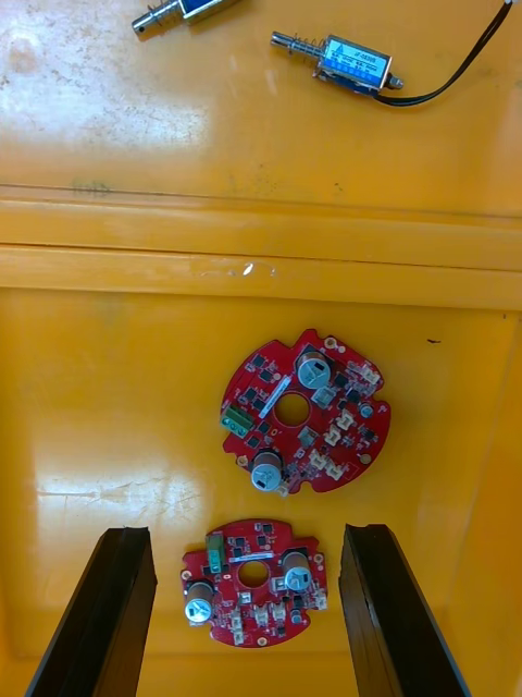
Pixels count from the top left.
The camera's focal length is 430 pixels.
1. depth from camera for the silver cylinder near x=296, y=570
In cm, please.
approx. 25.3 cm
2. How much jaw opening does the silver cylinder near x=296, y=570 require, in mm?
approx. 15 mm
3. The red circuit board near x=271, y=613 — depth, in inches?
approx. 10.7 in
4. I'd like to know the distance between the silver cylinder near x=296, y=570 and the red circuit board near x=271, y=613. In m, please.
approx. 0.046 m
